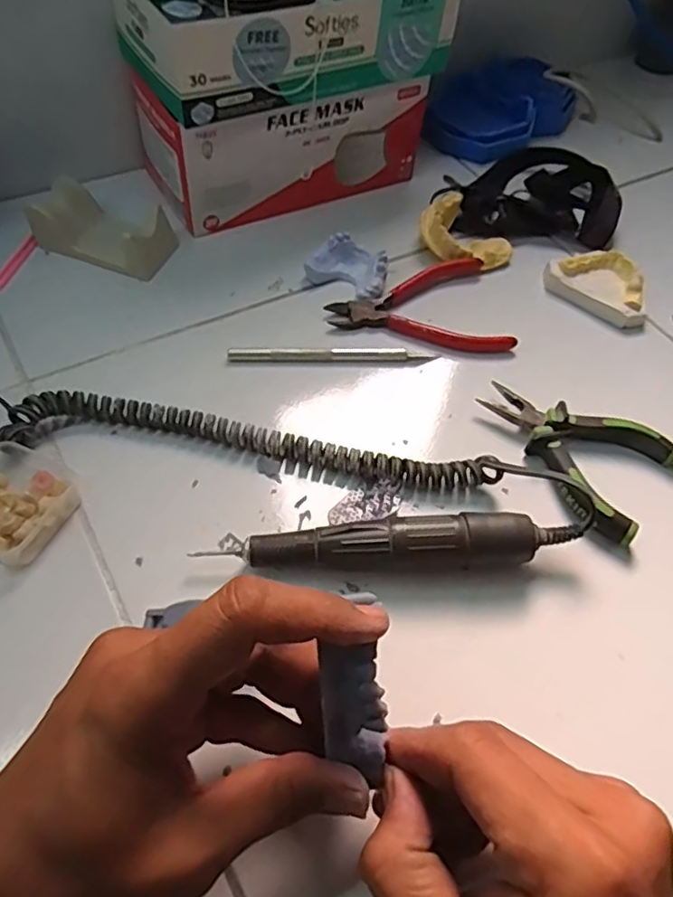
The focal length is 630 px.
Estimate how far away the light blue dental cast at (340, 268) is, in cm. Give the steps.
Endpoints: (305, 261), (385, 286)
Physical size ≈ 6.0 cm
Apparent size = sqrt((385 - 305)^2 + (286 - 261)^2) = 84 px
Distance = focal length * physical size / apparent size = 630 * 6.0 / 84 = 45.0 cm
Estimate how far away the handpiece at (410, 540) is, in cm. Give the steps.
Endpoints: (235, 540), (574, 540)
Physical size ≈ 17.3 cm
Apparent size = 574 - 235 = 339 px
Distance = focal length * physical size / apparent size = 630 * 17.3 / 339 = 32.2 cm
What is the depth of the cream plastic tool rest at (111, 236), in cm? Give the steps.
Endpoints: (26, 208), (173, 252)
Physical size ≈ 11.3 cm
Apparent size = sqrt((173 - 26)^2 + (252 - 208)^2) = 153 px
Distance = focal length * physical size / apparent size = 630 * 11.3 / 153 = 46.5 cm
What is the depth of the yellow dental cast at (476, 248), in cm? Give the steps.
Endpoints: (436, 196), (505, 266)
Physical size ≈ 7.5 cm
Apparent size = sqrt((505 - 436)^2 + (266 - 196)^2) = 98 px
Distance = focal length * physical size / apparent size = 630 * 7.5 / 98 = 48.2 cm
